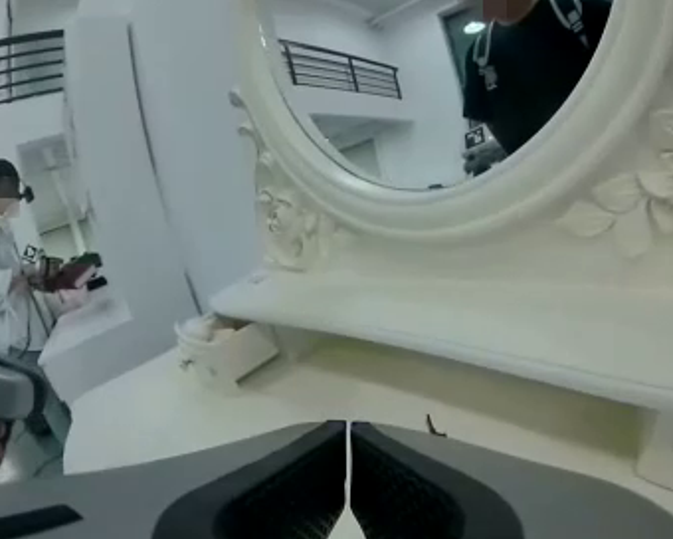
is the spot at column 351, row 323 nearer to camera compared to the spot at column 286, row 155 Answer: Yes
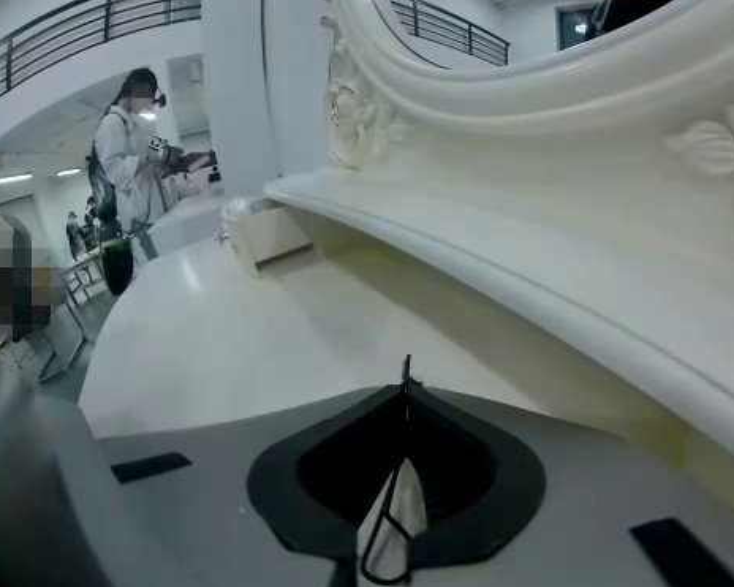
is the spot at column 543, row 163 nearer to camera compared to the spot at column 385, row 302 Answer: Yes
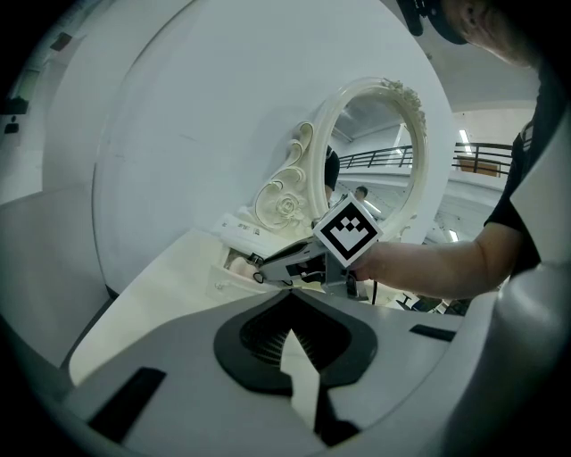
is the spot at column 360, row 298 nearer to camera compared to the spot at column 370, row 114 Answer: Yes
